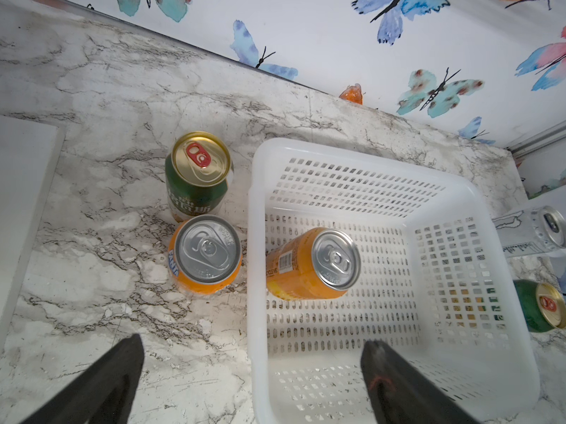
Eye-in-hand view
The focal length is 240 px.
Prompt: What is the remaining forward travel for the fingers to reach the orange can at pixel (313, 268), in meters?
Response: 0.106 m

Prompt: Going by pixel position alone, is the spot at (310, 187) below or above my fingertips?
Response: Above

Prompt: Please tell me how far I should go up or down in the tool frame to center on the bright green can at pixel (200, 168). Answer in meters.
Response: Up 0.027 m

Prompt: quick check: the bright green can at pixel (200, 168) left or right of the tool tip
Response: Left

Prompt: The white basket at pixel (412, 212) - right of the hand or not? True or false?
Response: True

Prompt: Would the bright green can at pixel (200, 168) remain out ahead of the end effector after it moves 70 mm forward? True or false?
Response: True

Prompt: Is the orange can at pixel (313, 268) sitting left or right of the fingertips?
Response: Right

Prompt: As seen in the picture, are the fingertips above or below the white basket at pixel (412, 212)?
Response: Below

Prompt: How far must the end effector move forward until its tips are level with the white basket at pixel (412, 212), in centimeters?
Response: 28.2 cm

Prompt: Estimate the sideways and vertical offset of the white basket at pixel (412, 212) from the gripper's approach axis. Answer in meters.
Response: Right 0.259 m, down 0.081 m

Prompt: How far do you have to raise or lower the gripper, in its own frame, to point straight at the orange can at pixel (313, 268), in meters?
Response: Down 0.046 m

